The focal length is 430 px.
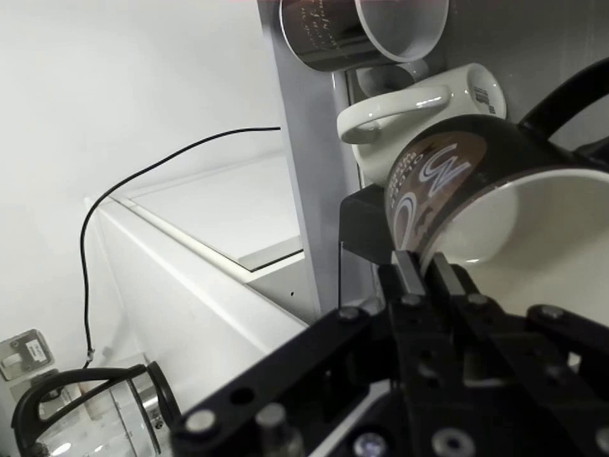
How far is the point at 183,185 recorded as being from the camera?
0.909m

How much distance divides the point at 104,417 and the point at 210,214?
432 mm

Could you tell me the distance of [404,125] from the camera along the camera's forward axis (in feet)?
0.983

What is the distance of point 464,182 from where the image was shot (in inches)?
6.04

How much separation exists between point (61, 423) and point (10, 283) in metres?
0.295

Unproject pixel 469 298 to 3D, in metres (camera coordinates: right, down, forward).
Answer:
(0.048, 0.020, 0.122)

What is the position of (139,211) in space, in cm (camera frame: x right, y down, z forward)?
(-28.1, -3.0, 76.6)

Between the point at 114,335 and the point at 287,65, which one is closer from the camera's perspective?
the point at 287,65

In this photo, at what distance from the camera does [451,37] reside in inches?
12.60

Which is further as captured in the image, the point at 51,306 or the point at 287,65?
the point at 51,306

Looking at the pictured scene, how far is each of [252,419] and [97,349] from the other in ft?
3.399

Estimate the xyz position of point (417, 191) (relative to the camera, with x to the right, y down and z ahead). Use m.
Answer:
(0.047, -0.015, 0.176)

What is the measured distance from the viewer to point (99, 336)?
0.992 metres

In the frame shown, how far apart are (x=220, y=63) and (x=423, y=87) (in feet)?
2.720

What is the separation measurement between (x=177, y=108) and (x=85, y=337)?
0.538m

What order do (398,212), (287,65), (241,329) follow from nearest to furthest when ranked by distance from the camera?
(398,212)
(241,329)
(287,65)

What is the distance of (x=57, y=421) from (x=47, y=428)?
0.016 meters

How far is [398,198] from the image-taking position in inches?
7.53

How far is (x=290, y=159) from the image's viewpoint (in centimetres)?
44.6

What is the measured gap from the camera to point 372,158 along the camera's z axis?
0.333m

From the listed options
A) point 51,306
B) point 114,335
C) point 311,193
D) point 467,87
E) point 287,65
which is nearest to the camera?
point 467,87

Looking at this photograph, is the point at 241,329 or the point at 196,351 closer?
the point at 241,329

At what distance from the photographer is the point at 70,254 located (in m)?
0.936
